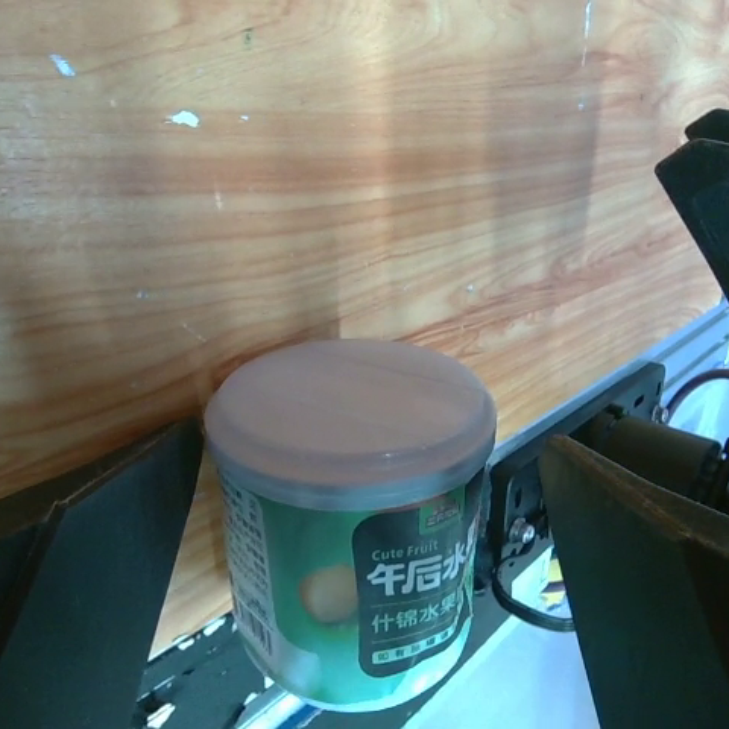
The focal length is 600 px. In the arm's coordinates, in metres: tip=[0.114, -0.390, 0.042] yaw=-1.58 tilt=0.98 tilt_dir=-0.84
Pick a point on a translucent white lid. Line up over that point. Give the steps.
Translucent white lid: pixel (340, 424)
Going straight down, the gripper lands at: (278, 410)
Offset right in the picture ≈ -0.018 m (measured in the arm's xy plane; from this camera angle, the point appears right of the landing spot)
Offset up in the picture ≈ 0.013 m (measured in the arm's xy plane; from this camera angle, the point appears below the landing spot)
Picture right, in the arm's axes = (cos(yaw), sin(yaw)) = (cos(-1.58), sin(-1.58)) = (-0.009, -1.000)
Picture up, in the arm's axes = (-sin(yaw), cos(yaw)) = (1.000, -0.009)
Move = offset right × picture right + offset up × picture up = -0.018 × (-0.009, -1.000) + 0.013 × (1.000, -0.009) = (0.013, 0.018) m
Target = tip + move = (0.114, -0.390) + (0.013, 0.018) = (0.127, -0.372) m
Length of the move = √(0.013² + 0.018²) = 0.022 m
Lined up already (within 0.02 m)? 0.022 ≥ 0.02, so no
